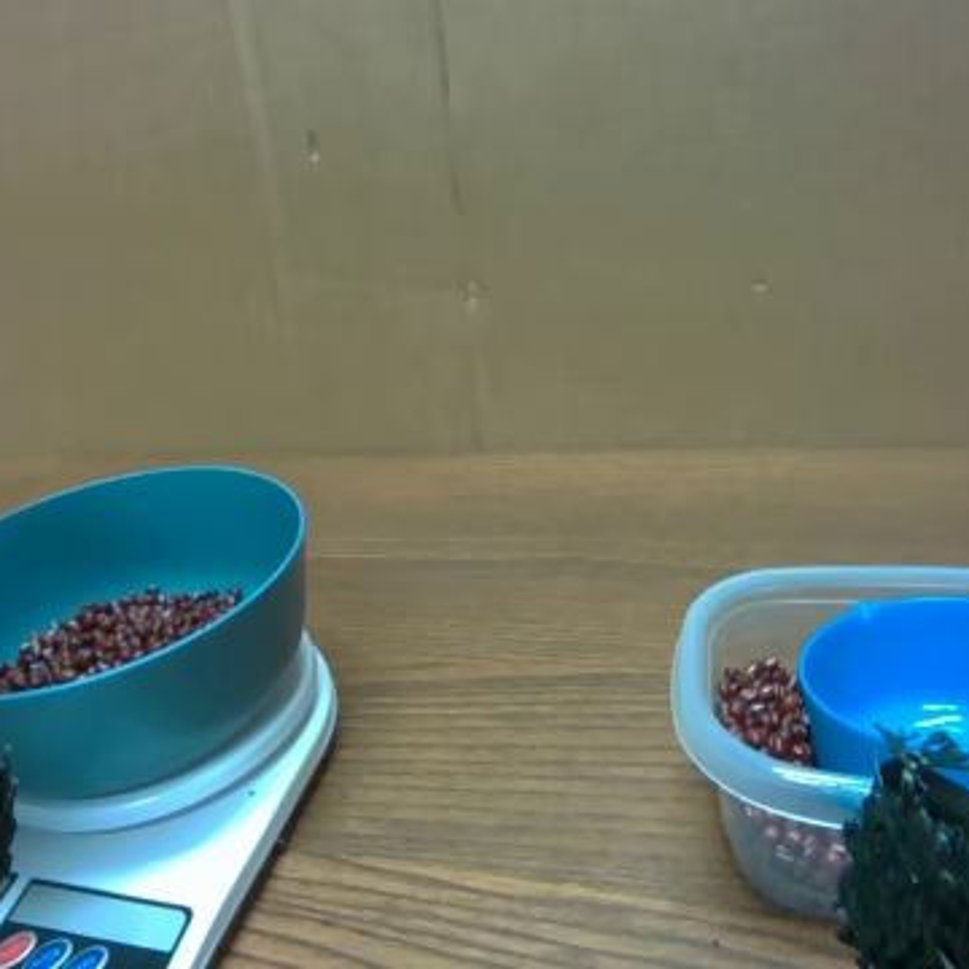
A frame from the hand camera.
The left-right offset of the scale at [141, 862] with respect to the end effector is 10.7 cm left.
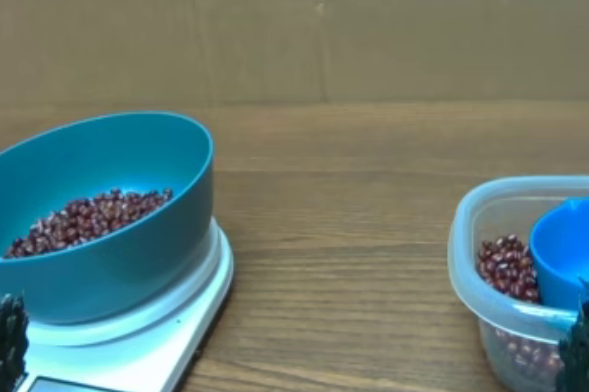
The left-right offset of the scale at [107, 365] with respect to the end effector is 10.7 cm left.
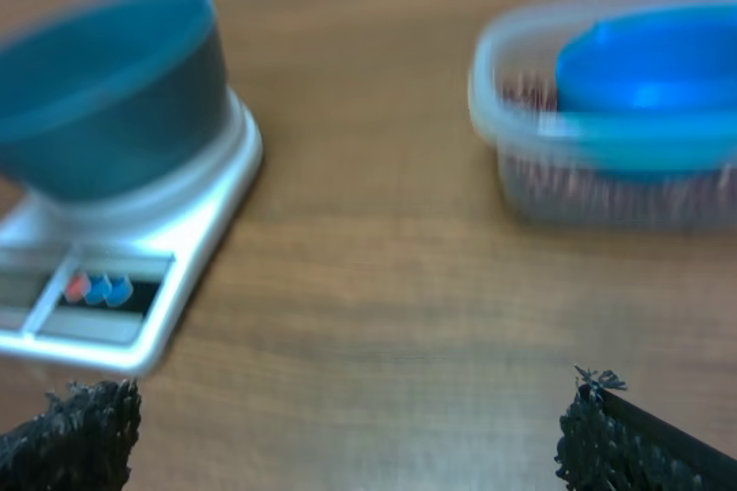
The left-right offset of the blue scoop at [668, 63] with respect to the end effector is 16.0 cm right.
